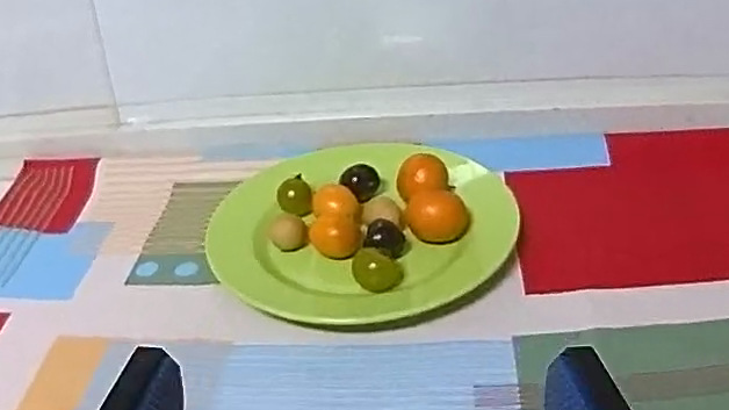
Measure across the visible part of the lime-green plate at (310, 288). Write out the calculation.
Actual span ≈ 21.6 cm
Opposite edges: (206, 247), (519, 225)
Apparent span = √((519 - 206)² + (247 - 225)²) = 314 px
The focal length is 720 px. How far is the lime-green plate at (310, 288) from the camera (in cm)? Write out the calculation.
Distance = focal length × actual span / apparent span = 720 × 21.6 / 314 = 49.5 cm
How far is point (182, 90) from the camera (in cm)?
60.9
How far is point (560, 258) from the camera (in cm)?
46.6
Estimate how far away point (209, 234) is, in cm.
49.6
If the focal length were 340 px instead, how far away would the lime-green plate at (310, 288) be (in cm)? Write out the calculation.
Distance = focal length × actual span / apparent span = 340 × 21.6 / 314 = 23.4 cm
